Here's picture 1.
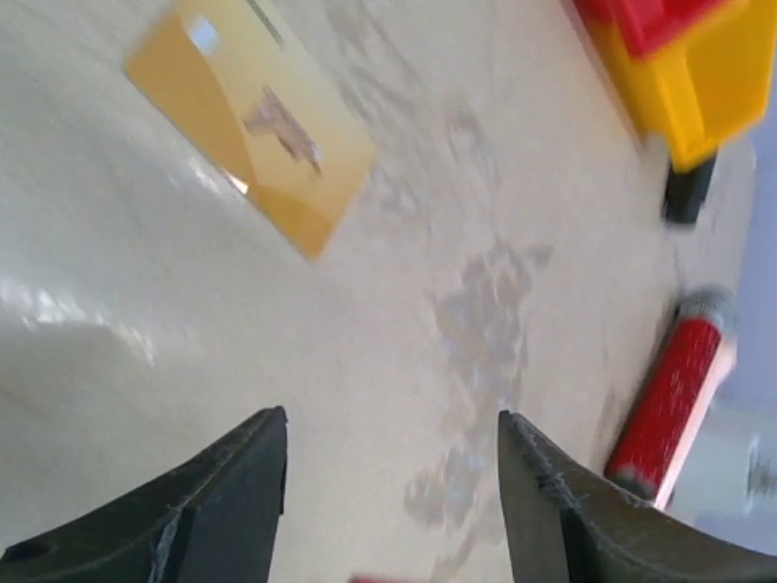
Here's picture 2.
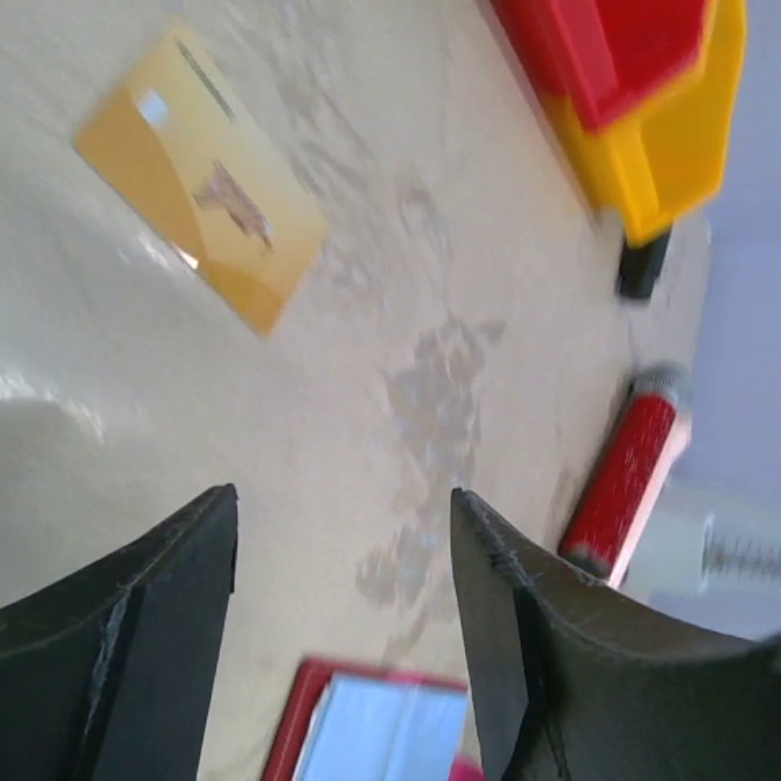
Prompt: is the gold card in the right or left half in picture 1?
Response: left

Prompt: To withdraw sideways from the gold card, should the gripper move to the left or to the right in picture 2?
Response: right

